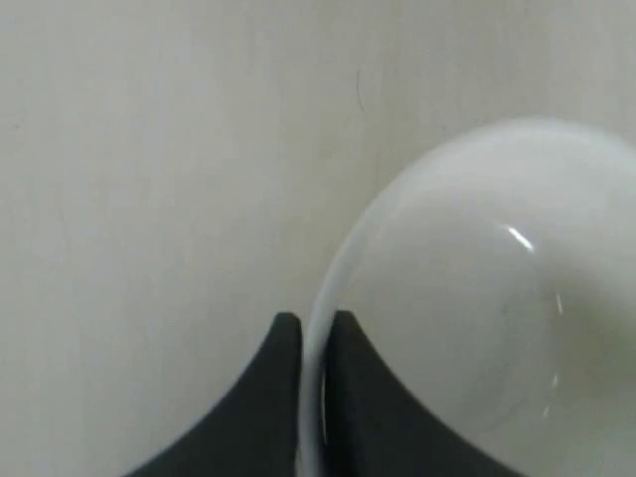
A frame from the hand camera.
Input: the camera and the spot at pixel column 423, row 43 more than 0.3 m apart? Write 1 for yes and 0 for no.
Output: 0
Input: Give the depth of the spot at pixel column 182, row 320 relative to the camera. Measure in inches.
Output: 5.9
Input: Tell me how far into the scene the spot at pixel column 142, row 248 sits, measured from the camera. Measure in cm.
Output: 14.8
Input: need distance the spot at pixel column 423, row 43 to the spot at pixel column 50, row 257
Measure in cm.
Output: 14.7
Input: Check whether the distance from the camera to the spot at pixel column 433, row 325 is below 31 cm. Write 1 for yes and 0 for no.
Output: 1
